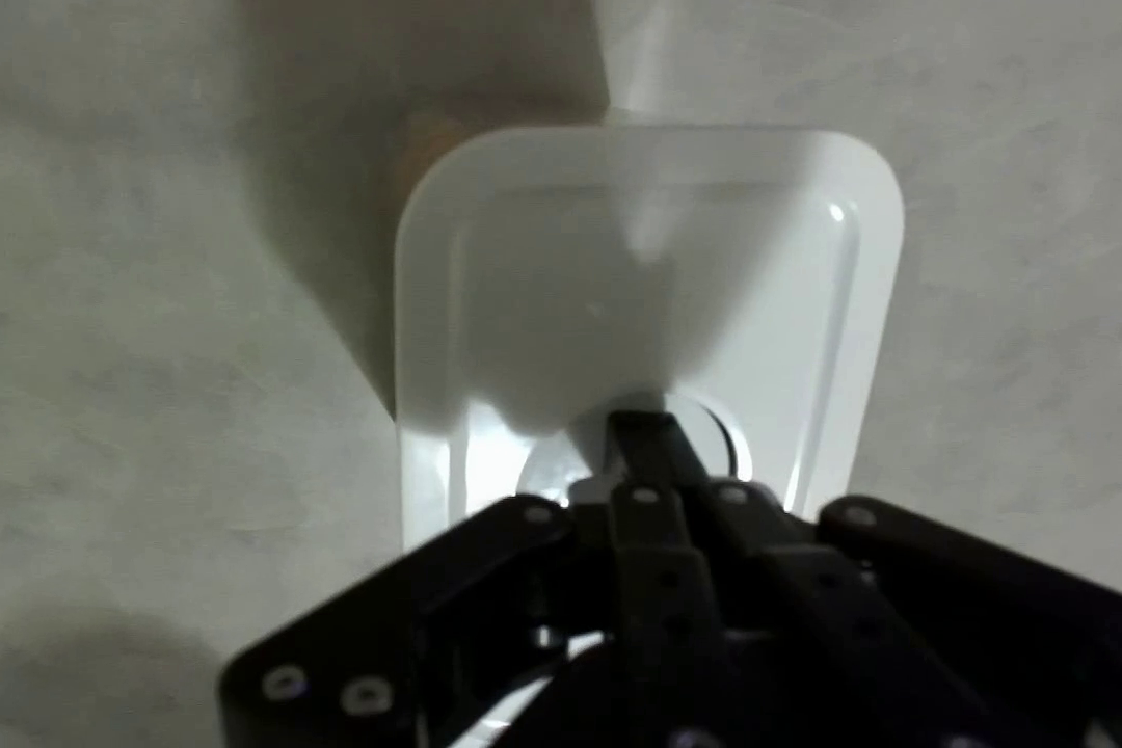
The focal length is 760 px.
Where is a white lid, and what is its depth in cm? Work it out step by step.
Pixel: (641, 296)
Edge pixels: (395, 340), (884, 324)
Size in pixels = sqrt((884 - 395)^2 + (340 - 324)^2) = 489 px
Physical size: about 10.7 cm
Depth = focal length * physical size / size in pixels = 760 * 10.7 / 489 = 16.6 cm
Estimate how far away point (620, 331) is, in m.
0.161
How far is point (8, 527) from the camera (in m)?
0.325
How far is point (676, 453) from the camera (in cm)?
14.6
